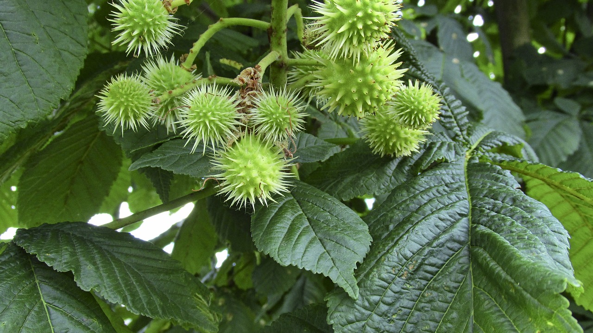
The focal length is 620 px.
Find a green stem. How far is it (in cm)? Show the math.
Pixel: (160, 208)
Edges: (103, 225), (215, 188)
Span in the image = √((215 - 103)² + (225 - 188)²) = 118 px
Real span ≈ 6.3 cm
Depth = focal length × real span / span in the image = 620 × 6.3 / 118 = 33.1 cm
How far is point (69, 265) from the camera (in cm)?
28.5
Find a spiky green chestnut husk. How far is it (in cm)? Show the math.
Pixel: (359, 81)
Edges: (318, 94), (406, 69)
Span in the image = √((406 - 318)² + (94 - 69)²) = 91 px
Real span ≈ 4.1 cm
Depth = focal length × real span / span in the image = 620 × 4.1 / 91 = 27.9 cm
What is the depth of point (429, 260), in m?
0.28
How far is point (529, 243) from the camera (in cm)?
27.1
